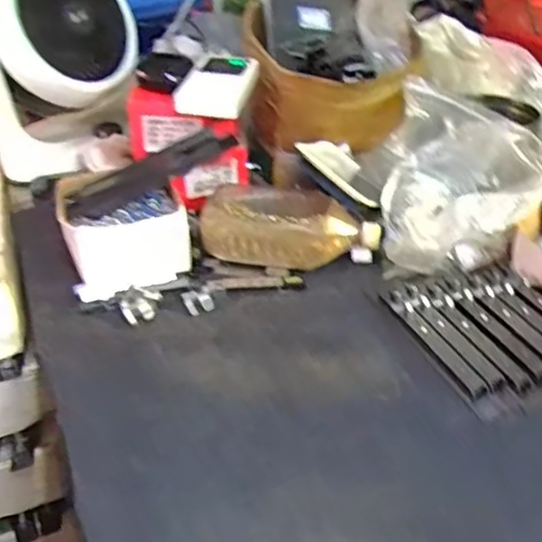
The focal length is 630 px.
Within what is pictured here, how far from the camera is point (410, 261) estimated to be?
74.0 cm

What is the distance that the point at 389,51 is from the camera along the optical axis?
0.956m

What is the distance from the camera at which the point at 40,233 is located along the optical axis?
0.844m

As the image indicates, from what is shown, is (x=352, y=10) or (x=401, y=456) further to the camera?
(x=352, y=10)

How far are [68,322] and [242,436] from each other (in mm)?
260

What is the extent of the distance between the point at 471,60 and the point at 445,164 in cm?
45.3

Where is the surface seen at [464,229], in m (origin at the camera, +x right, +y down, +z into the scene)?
(0.194, -0.041, 0.627)

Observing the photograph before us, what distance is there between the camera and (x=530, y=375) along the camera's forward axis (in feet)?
1.939

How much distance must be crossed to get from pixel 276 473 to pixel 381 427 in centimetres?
10.3

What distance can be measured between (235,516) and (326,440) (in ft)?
0.346

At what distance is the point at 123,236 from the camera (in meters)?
0.735

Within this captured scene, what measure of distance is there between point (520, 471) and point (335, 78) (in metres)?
0.549

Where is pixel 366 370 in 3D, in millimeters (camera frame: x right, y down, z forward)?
(93, 97, 606)

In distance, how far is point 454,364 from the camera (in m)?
0.600

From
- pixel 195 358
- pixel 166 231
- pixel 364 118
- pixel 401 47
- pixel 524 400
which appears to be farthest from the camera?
pixel 401 47

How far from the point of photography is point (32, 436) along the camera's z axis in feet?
2.557

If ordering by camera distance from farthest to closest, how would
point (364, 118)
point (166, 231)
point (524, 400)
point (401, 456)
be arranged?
1. point (364, 118)
2. point (166, 231)
3. point (524, 400)
4. point (401, 456)

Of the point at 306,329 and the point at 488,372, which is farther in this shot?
the point at 306,329

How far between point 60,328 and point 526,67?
0.796 meters

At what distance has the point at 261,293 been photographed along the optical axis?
724 mm

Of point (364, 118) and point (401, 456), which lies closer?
point (401, 456)

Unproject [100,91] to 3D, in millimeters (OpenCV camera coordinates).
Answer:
(-244, -257, 958)

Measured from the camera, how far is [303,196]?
0.830 m
